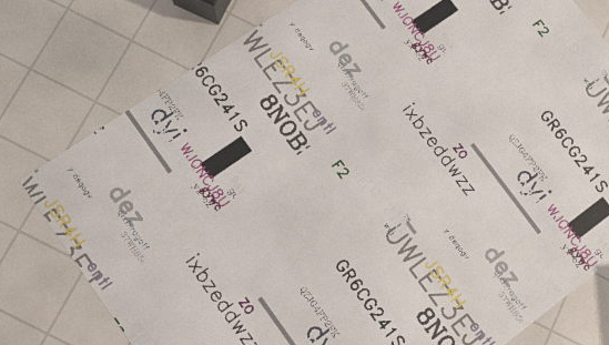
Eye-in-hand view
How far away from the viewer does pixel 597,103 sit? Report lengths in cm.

38.8 centimetres

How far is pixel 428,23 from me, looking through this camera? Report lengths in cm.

39.5 centimetres

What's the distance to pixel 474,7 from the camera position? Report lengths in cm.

39.8 centimetres

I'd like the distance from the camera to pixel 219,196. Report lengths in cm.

37.4 centimetres

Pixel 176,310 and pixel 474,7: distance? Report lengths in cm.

22.5 centimetres

